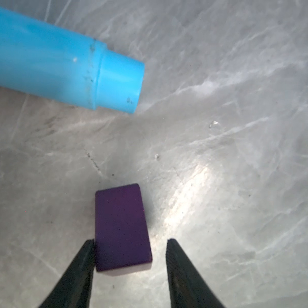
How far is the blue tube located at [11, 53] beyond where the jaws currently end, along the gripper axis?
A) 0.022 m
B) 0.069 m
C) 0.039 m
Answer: A) 0.022 m
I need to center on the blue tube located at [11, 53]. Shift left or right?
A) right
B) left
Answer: B) left
